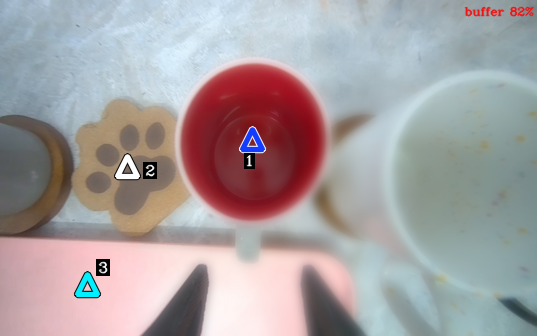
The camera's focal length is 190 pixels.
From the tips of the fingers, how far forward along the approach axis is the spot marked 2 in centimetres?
10.6 centimetres
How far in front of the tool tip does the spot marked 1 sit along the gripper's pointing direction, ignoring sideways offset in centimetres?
10.7 centimetres
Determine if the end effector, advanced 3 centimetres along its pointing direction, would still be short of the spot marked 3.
yes
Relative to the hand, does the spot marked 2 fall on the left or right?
left
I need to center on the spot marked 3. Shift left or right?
left
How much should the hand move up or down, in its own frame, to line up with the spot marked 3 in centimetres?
8.9 centimetres down
